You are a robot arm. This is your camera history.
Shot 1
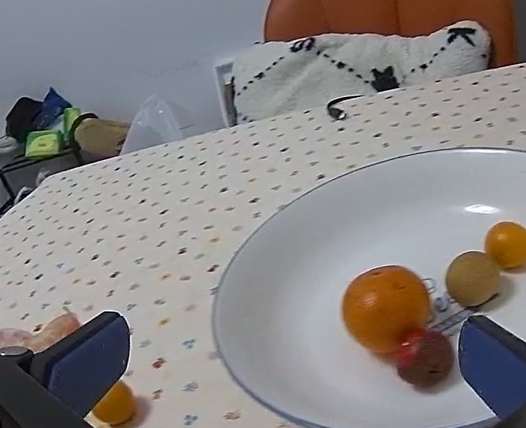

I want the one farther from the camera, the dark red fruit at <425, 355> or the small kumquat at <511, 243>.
the small kumquat
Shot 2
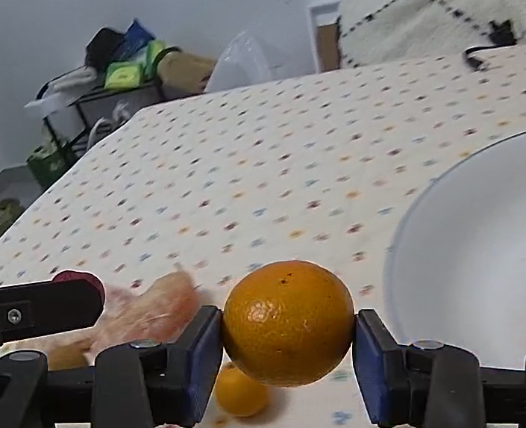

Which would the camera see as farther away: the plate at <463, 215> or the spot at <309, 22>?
the spot at <309, 22>
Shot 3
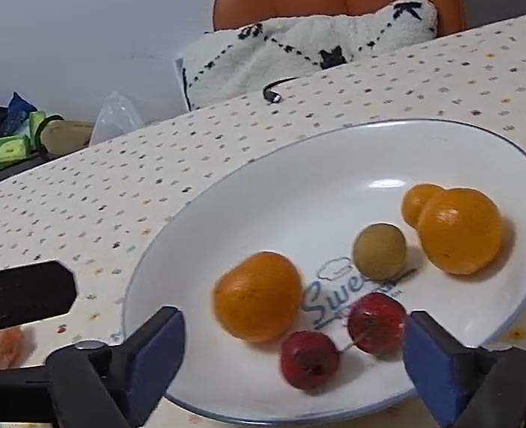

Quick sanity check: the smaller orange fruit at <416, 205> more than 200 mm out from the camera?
yes
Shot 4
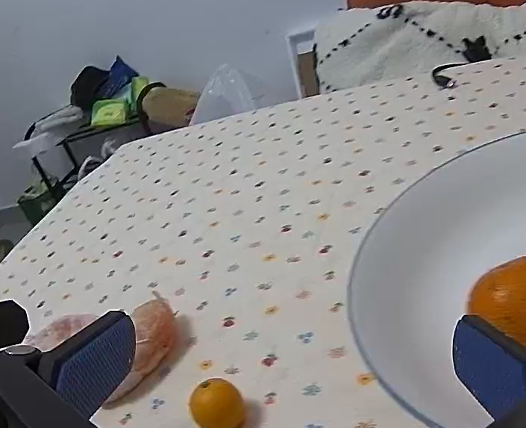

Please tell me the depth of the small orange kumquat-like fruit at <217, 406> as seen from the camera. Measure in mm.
234 mm
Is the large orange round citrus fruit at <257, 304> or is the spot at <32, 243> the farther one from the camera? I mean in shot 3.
the spot at <32, 243>
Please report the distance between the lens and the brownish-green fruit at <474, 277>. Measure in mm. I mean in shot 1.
248 mm
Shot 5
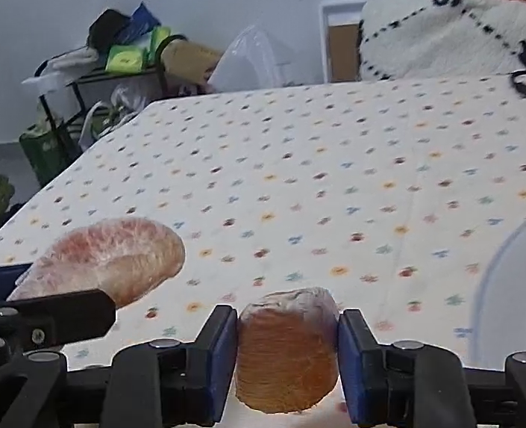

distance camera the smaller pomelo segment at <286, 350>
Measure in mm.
137 mm
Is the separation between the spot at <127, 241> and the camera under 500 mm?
yes
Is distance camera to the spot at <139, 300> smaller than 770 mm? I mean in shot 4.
yes
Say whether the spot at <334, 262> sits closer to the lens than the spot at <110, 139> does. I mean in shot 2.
yes
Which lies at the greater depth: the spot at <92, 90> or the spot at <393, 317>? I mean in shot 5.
the spot at <92, 90>
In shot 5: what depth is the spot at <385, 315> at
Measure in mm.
263 mm
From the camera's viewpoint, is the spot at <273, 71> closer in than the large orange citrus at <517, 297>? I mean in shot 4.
no
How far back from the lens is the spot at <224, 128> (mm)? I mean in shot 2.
518 mm
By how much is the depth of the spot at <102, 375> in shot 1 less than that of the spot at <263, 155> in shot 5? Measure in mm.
327 mm
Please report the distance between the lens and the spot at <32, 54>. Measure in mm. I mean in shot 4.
2131 mm
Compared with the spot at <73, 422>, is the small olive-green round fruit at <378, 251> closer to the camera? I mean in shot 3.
no
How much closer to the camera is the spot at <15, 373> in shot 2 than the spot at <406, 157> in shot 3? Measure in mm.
222 mm
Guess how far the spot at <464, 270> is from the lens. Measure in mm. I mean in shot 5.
273 mm
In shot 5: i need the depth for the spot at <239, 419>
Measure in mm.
233 mm
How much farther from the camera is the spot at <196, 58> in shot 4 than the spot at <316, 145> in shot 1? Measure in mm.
1433 mm
